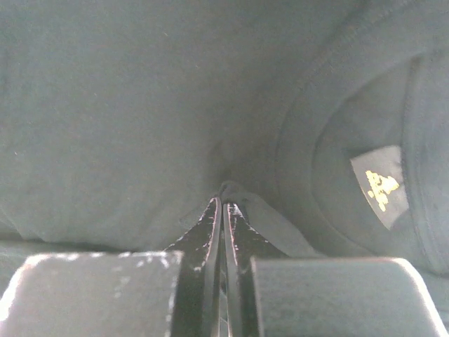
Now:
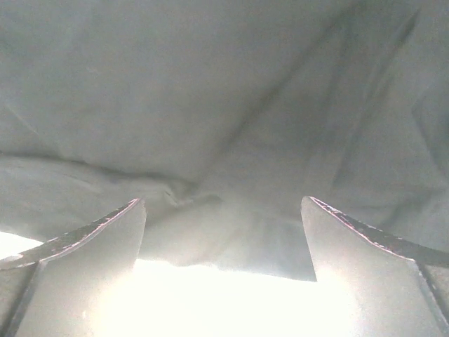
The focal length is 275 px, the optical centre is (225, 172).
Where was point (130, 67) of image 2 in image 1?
[50, 147]
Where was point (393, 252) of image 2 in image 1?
on the gripper
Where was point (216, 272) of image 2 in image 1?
hidden
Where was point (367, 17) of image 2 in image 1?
[243, 61]
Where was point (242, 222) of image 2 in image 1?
hidden
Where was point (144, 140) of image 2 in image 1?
[85, 211]
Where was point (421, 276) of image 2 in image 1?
on the gripper
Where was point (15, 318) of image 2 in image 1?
on the gripper
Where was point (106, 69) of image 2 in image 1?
[32, 152]
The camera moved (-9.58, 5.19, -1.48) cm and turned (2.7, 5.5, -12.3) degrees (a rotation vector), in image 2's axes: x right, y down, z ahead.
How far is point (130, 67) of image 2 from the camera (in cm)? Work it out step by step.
In image 1: (50, 147)
Lens distortion: small
Without the rotation = (50, 147) rotated by (-2.7, -5.5, 12.3) degrees = (21, 117)
Disparity in x = 21 - 130 = -109 px
Pixels from centre = 21 - 225 = -204 px
Depth = (focal length · move right - pixels from centre · move ahead) / disparity = (275 · (-9.58) - (-204) · (-1.48)) / (-109) = (-2634.5 - 301.92) / (-109) = -2936.42 / (-109) = 26.9 cm
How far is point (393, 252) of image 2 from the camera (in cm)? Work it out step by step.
In image 1: it moves with the camera, so can't triangulate
Estimated depth ≈ 7.4 cm
